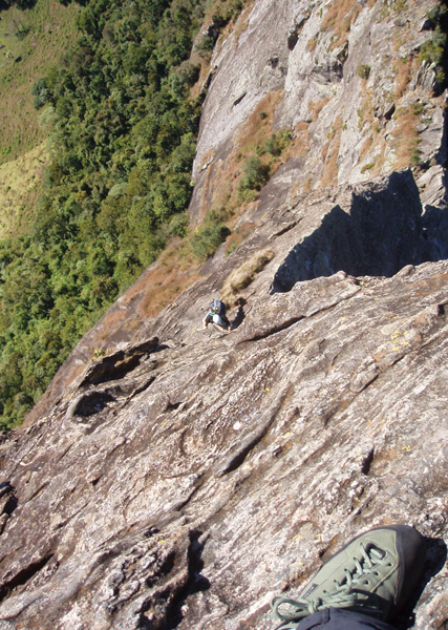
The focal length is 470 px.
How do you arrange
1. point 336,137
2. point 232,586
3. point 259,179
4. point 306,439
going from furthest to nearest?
point 259,179
point 336,137
point 306,439
point 232,586

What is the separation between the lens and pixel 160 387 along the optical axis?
11.4 metres

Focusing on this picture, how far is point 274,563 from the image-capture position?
6.97 meters

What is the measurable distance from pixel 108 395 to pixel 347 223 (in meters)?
13.6

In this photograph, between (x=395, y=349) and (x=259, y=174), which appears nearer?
(x=395, y=349)

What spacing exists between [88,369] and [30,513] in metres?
4.35

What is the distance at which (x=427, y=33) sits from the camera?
3175cm

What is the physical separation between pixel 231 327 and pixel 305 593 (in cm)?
1057

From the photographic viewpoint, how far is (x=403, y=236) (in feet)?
84.2

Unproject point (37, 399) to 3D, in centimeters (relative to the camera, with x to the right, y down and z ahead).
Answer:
(-2084, 943, 5225)

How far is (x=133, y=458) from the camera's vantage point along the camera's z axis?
981 cm

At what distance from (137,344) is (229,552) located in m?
8.50

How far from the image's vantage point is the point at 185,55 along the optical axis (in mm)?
78938

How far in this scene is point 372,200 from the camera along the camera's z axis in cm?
2302

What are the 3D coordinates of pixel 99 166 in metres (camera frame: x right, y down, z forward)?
(-20.72, -24.64, 77.69)

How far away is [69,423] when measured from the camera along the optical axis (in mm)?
11531

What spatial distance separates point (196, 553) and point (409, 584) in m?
3.23

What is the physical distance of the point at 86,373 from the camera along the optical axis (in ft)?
43.9

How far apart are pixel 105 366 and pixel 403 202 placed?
62.4 ft

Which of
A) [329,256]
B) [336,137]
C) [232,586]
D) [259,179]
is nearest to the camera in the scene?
[232,586]

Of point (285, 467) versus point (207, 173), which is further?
point (207, 173)

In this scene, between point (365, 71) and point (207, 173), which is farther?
point (207, 173)

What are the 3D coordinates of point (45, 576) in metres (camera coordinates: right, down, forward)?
(-3.38, 4.95, 8.86)
